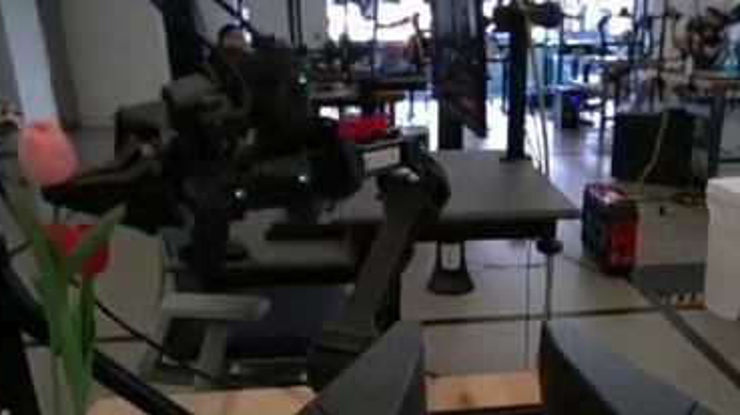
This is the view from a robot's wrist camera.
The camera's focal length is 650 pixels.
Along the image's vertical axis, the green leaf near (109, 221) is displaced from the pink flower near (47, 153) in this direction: down.
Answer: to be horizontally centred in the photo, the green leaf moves right.
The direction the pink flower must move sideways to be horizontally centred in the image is right.
